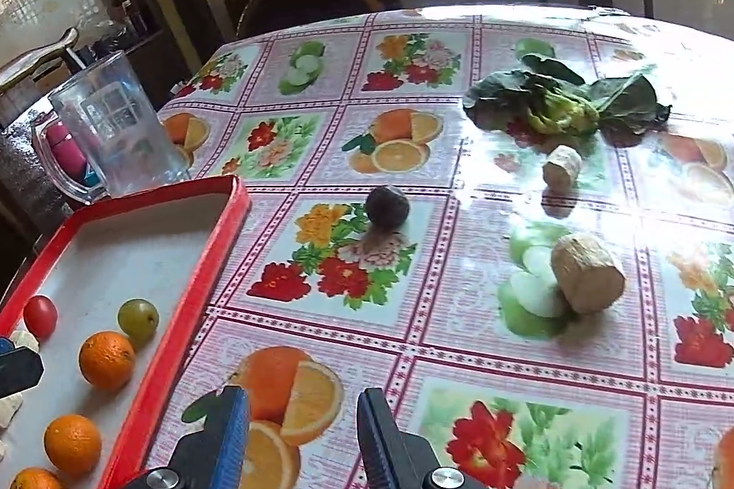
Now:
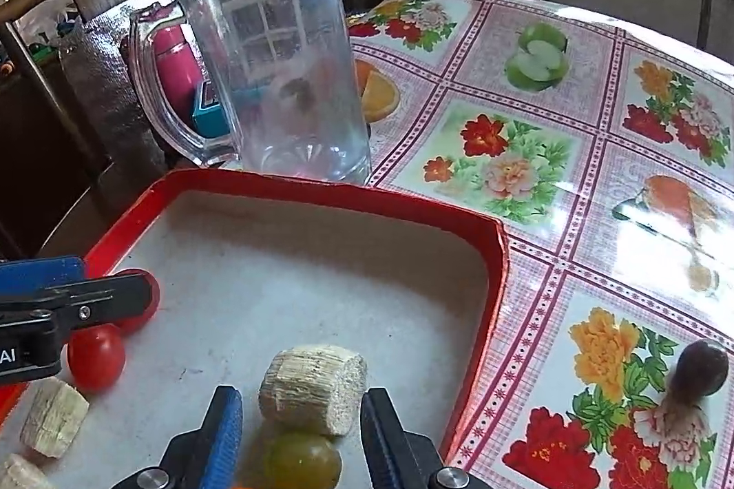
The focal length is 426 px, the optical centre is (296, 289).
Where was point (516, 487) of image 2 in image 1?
[254, 304]
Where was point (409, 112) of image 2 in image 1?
[216, 137]
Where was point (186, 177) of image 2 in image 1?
[76, 219]
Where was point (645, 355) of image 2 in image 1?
[350, 217]
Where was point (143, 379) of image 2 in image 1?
[67, 323]
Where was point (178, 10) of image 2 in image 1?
[54, 114]
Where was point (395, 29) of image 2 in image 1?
[206, 83]
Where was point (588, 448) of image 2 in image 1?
[302, 274]
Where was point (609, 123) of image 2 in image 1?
[351, 93]
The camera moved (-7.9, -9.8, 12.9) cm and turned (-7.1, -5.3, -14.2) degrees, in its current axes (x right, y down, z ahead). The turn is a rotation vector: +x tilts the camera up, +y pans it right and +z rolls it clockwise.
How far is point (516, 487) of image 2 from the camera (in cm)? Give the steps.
In image 1: (254, 304)
Lens distortion: too large to triangulate
Estimated depth: about 12.8 cm
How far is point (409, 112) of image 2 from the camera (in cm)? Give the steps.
In image 1: (216, 137)
Lens distortion: too large to triangulate
Estimated depth: about 28.1 cm
